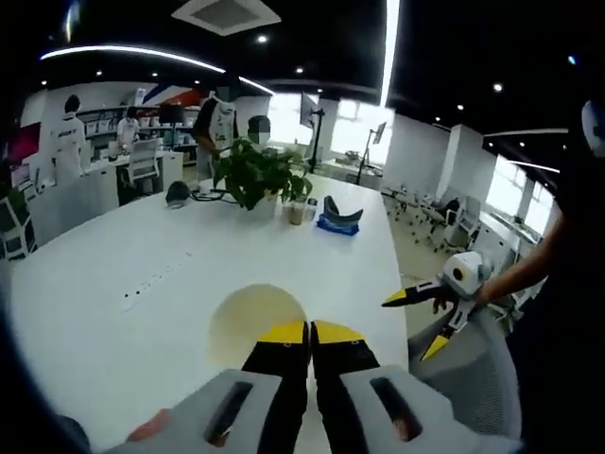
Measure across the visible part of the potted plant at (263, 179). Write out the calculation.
Real size: about 23.1 cm
Opposite edges: (256, 206), (272, 149)
Apparent size = sqrt((272 - 256)^2 + (206 - 149)^2) = 59 px
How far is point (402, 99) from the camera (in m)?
3.738
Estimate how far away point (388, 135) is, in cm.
464.9
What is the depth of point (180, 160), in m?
2.508
